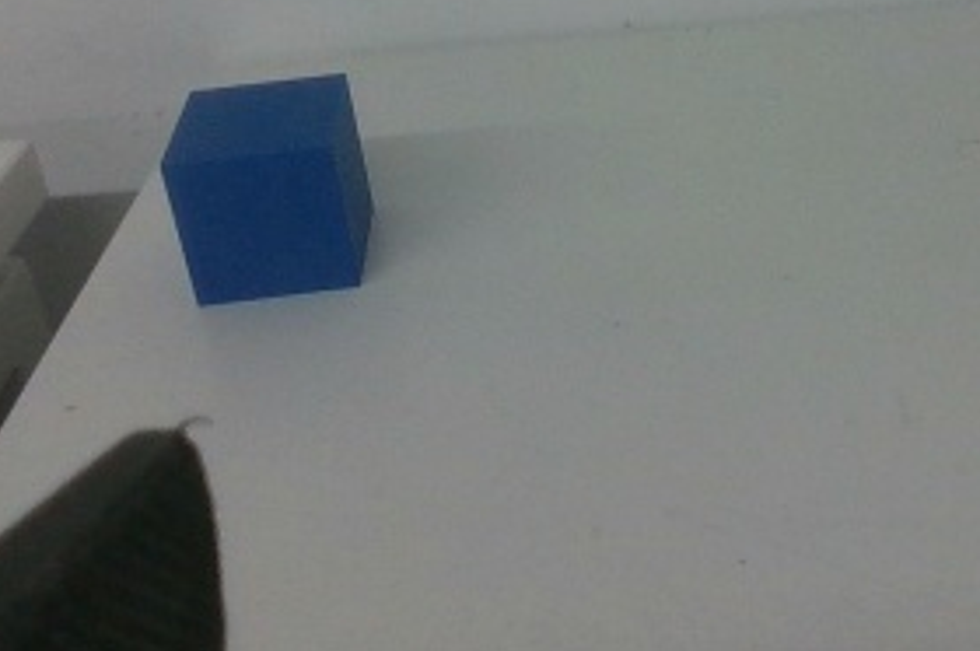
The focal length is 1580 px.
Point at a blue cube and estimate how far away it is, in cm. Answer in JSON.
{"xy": [264, 166], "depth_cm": 46.3}
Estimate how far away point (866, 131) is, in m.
0.545
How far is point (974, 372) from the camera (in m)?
0.423
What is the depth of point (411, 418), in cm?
42.9
